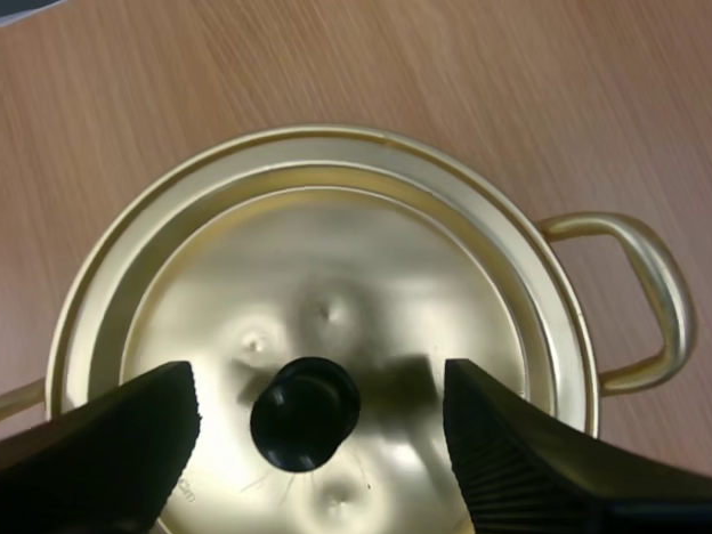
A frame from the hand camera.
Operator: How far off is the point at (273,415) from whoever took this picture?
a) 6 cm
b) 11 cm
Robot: b
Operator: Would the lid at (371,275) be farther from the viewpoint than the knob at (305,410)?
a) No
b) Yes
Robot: b
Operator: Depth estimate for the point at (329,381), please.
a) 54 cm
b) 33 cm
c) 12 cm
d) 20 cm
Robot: c
